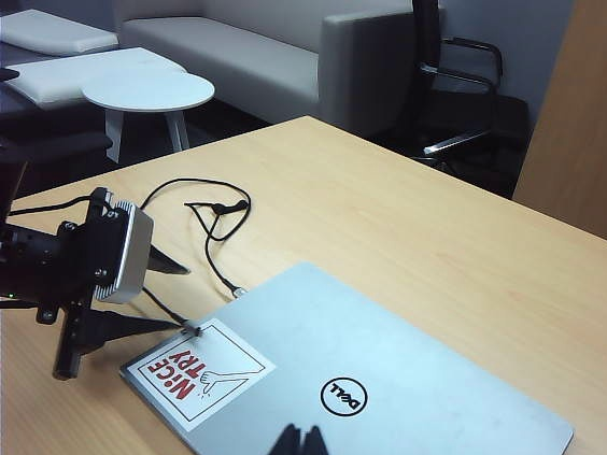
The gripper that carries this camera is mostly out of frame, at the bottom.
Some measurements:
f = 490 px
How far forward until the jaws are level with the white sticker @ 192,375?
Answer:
24 centimetres or so.
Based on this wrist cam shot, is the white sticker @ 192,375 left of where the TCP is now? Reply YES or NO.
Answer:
YES.
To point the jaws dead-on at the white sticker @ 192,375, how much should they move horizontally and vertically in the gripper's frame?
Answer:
Move 13 centimetres to the left and 23 centimetres down.
